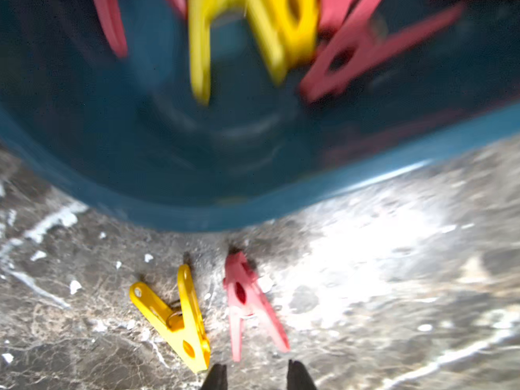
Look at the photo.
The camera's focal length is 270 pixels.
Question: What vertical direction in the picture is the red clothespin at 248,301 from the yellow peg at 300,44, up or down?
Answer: down

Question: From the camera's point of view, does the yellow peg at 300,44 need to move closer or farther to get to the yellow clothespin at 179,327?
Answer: farther

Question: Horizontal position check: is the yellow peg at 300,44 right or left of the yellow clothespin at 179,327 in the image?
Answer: right

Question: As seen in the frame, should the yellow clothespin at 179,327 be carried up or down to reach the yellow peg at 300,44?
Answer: up

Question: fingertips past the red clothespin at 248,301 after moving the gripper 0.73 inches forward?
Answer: No.

